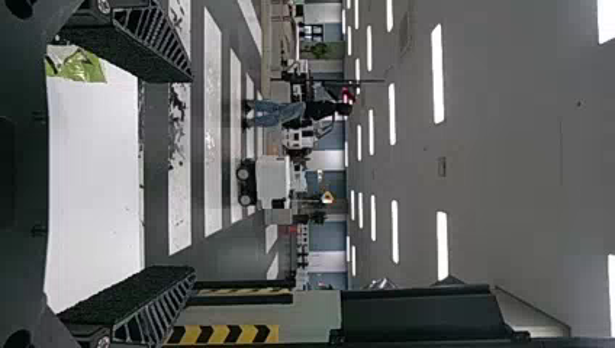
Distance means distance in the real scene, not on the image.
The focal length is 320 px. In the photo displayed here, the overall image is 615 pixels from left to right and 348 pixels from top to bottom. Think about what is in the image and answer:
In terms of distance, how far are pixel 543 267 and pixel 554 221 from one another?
37.6cm

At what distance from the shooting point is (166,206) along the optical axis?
2.221m

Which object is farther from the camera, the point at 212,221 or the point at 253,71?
the point at 253,71

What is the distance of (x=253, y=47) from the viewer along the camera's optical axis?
17.895 feet

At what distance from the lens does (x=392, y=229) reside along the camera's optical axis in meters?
6.674

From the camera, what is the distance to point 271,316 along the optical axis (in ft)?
7.714

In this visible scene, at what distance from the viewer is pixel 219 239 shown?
348.2 centimetres

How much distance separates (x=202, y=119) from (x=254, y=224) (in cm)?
284.9

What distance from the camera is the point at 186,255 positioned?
257.6 centimetres

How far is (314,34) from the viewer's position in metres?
13.878

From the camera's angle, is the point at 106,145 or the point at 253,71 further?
the point at 253,71

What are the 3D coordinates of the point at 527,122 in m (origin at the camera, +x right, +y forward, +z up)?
(1.666, 2.424, 0.390)

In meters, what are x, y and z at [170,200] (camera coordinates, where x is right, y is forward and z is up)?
(-1.035, 2.290, -0.205)

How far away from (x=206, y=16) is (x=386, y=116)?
4.899 m

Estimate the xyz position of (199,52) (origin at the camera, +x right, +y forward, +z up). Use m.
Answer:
(-1.047, 2.908, 1.112)

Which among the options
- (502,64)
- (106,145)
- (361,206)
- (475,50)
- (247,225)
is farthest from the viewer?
(361,206)

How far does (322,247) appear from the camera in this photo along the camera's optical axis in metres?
14.571

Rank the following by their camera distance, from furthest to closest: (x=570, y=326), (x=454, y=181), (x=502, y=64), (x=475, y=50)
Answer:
(x=454, y=181)
(x=475, y=50)
(x=502, y=64)
(x=570, y=326)

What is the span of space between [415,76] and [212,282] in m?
4.314

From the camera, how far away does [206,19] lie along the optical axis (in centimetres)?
313.2

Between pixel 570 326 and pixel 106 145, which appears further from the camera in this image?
pixel 570 326

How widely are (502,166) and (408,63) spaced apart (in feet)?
10.774

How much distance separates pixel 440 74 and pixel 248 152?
9.868ft
